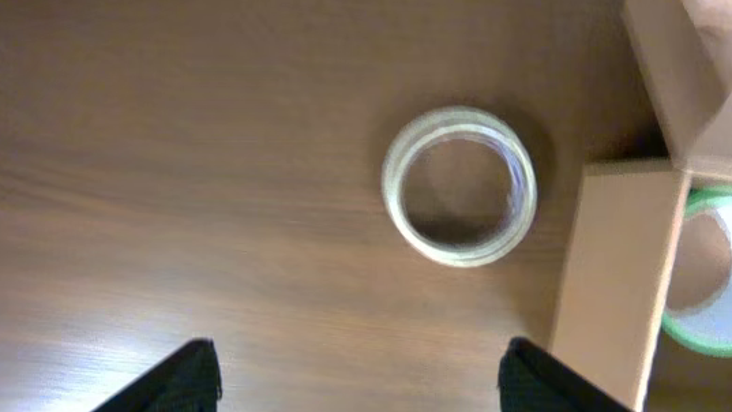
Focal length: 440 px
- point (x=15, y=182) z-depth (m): 0.321
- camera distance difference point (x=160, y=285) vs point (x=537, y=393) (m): 0.240
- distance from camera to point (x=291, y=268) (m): 0.308
